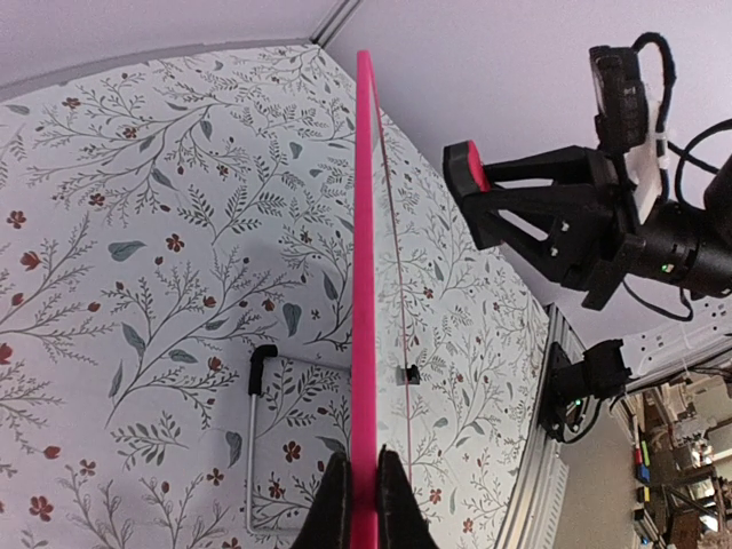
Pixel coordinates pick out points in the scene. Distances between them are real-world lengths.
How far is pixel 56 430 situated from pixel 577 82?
30.65 inches

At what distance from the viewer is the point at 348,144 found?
0.548 m

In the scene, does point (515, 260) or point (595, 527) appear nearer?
point (595, 527)

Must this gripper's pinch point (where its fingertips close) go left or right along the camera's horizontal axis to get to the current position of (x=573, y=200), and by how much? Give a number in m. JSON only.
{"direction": "right", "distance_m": 0.115}

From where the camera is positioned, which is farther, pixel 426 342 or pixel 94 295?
pixel 426 342

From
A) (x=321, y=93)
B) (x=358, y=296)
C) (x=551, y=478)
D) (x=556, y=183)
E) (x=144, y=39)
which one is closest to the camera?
(x=358, y=296)

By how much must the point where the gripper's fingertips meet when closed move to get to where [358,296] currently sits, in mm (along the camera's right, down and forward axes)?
(-1, -44, 16)

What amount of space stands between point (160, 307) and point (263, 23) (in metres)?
0.504

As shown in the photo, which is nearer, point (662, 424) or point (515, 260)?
point (515, 260)

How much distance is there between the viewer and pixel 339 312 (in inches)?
15.32

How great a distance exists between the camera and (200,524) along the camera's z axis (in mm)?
217

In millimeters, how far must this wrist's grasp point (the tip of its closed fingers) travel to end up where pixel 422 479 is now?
308

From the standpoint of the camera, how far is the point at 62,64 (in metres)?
0.298

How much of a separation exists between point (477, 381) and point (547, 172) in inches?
12.91

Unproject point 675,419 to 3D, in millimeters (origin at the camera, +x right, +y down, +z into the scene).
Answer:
(840, 402, 761)

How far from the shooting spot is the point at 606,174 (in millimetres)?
199

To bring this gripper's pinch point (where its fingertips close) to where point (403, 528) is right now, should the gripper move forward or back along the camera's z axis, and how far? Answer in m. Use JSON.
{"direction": "back", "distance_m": 0.034}

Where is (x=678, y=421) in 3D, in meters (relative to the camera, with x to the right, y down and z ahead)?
(0.835, 0.402, 0.741)

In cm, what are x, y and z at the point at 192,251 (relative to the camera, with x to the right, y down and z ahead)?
(-14.8, -1.6, 31.7)

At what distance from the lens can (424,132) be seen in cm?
71.2

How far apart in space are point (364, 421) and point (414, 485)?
311 millimetres

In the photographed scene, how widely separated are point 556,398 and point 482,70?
57.4 centimetres

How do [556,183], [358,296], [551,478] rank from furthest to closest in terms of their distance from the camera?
[551,478] > [556,183] > [358,296]

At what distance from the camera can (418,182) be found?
0.621 meters

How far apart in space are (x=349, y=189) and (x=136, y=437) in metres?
0.378

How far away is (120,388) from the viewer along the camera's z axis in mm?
229

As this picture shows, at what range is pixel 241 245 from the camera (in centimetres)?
35.3
